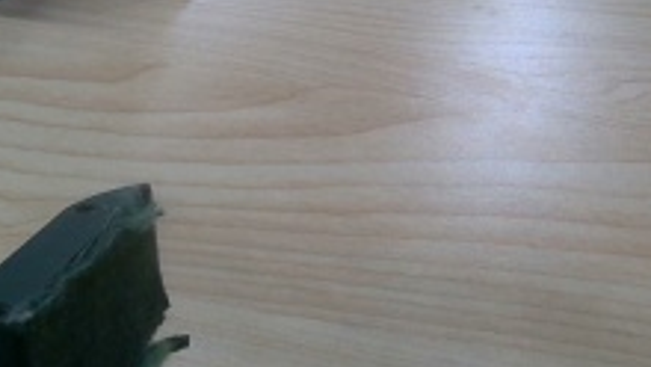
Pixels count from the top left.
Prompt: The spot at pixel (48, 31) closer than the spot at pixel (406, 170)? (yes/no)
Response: no

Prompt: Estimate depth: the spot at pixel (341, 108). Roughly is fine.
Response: 8 inches

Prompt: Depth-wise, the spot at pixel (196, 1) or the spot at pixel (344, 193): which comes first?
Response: the spot at pixel (344, 193)

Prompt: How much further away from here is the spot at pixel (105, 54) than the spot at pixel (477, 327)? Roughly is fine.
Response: 3 inches

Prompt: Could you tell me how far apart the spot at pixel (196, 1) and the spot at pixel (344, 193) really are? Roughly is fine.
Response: 5 inches

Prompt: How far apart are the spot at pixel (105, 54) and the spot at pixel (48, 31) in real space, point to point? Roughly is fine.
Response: 1 inch

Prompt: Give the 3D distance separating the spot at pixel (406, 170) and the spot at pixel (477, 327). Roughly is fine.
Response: 2 inches

